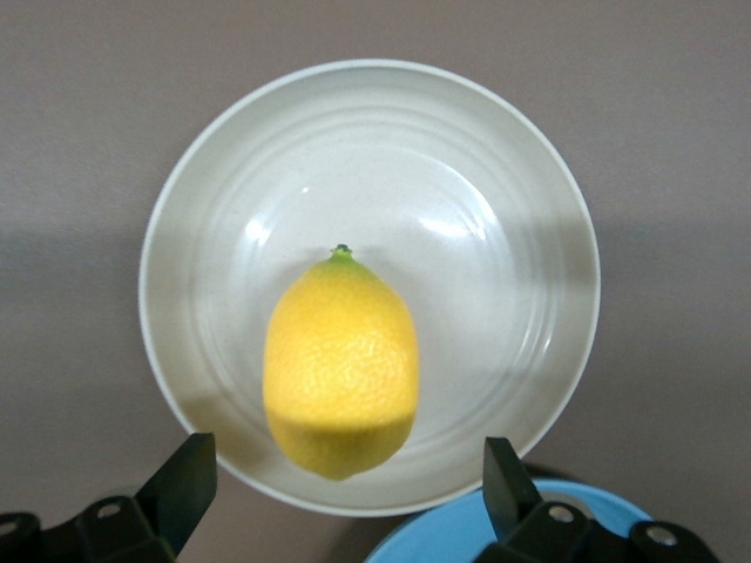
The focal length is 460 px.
Q1. Is it the lemon or the blue plate that's farther from the camera?
A1. The blue plate is the more distant one.

Q2. How much jaw opening does the lemon require?
A2. Just about 0.057 m.

Q3. Distance from the blue plate at (452, 533) to the lemon at (340, 357)?
A3. Roughly 0.138 m in a straight line.

Q4. Measure the lemon for me, longest side.
A4. Around 0.091 m long.

